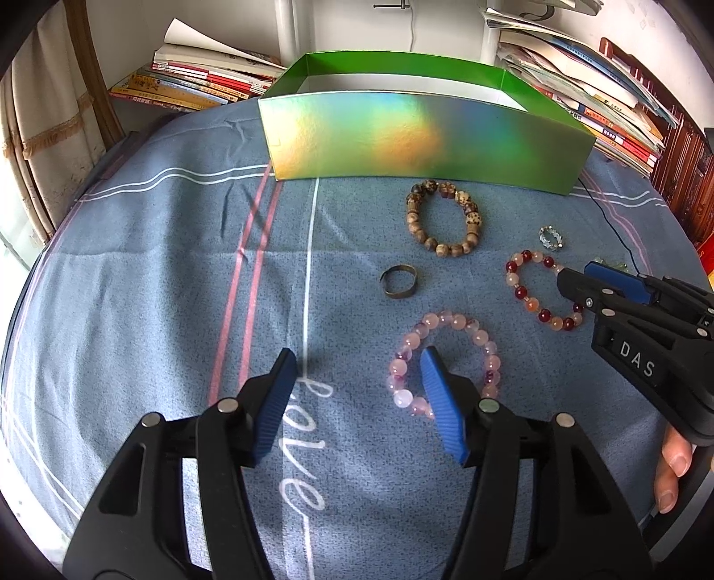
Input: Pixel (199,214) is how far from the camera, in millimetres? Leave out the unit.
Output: 187
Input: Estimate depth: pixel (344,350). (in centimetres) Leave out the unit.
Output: 12.8
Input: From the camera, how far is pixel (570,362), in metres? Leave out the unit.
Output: 0.118
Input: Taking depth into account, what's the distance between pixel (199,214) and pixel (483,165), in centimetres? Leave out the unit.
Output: 22.7
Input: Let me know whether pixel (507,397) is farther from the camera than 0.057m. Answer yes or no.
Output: Yes.
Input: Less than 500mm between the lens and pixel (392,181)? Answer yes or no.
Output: Yes.
